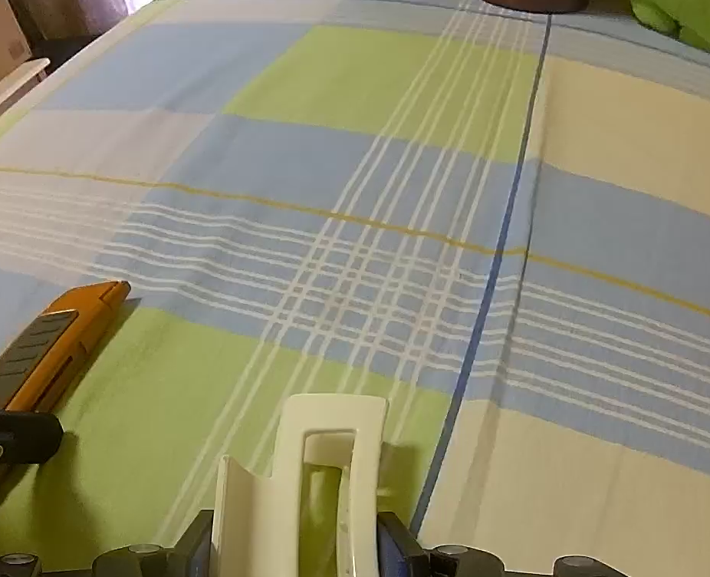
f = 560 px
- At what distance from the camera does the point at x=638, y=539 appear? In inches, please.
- About 6.0 in from the camera.
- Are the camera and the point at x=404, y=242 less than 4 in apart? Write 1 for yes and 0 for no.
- 0
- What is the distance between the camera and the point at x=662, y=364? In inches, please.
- 7.7 in, roughly.
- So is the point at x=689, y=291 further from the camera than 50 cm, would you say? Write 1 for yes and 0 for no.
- 0
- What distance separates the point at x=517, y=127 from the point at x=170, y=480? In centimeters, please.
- Looks like 25.4 cm.
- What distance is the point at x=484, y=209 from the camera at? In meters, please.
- Somewhere near 0.260 m.
